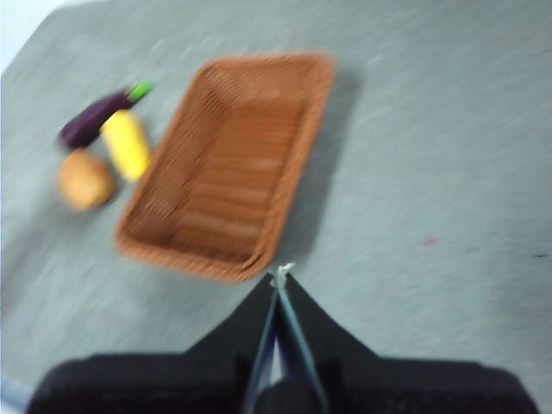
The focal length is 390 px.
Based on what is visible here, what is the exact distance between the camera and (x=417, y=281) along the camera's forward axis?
35.9 cm

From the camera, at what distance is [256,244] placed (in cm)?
43.2

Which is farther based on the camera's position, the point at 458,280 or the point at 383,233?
the point at 383,233

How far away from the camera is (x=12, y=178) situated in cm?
64.1

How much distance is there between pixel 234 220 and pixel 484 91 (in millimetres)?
316

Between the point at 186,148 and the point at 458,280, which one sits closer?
the point at 458,280

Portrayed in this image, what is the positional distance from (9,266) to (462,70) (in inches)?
25.38

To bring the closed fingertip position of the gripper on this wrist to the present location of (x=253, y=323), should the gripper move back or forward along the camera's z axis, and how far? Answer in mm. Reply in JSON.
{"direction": "back", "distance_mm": 41}

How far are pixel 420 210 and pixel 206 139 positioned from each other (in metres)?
0.288

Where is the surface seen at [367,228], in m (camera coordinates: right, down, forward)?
(0.087, 0.023, 0.400)

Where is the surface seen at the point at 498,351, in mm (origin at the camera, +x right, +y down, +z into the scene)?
(172, 117, 313)

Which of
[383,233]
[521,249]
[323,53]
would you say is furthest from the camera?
[323,53]

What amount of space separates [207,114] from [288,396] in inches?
19.05

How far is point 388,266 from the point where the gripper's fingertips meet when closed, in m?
0.263

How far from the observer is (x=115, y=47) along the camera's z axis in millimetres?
739

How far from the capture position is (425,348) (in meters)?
0.331

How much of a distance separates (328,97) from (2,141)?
1.979ft

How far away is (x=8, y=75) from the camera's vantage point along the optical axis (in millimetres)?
828

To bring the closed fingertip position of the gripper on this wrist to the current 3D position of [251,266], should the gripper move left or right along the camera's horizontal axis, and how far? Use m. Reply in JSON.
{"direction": "left", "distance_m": 0.029}

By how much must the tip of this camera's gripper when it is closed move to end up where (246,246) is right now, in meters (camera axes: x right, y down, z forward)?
(-0.041, 0.020, 0.301)

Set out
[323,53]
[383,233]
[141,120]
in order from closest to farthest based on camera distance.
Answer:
[383,233]
[323,53]
[141,120]

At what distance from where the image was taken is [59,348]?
45.2cm

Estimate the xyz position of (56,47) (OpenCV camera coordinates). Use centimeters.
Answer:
(-47.5, -33.2, 81.8)

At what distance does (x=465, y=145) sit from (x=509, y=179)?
57 mm

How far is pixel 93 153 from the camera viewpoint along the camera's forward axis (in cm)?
60.5

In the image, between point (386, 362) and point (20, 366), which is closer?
point (386, 362)

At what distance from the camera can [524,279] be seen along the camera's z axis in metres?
0.332
